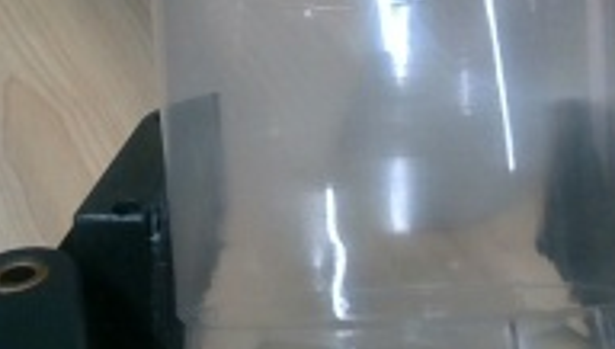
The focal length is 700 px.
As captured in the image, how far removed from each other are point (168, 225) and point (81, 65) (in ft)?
0.683

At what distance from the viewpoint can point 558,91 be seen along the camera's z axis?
6.9cm

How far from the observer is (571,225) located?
70mm

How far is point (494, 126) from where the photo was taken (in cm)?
6.9

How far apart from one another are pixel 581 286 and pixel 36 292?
2.07 inches

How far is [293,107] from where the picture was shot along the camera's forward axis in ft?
0.226

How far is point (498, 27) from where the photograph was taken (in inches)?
2.66

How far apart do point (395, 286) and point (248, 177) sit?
1.8cm

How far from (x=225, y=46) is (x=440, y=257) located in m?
0.030

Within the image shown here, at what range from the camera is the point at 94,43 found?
0.270 meters

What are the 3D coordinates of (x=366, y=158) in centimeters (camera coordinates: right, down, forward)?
(0.6, -0.2, 6.8)

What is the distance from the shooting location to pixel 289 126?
0.069 meters

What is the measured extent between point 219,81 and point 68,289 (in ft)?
0.081

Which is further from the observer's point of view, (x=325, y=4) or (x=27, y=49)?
(x=27, y=49)

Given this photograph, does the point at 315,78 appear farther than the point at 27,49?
No

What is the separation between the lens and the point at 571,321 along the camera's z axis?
0.225 ft

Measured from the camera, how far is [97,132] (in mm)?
253

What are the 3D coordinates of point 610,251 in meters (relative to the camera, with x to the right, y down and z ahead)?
(0.031, 0.008, 0.071)

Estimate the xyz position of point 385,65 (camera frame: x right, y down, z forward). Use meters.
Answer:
(0.008, -0.011, 0.068)

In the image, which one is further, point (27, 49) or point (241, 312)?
point (27, 49)
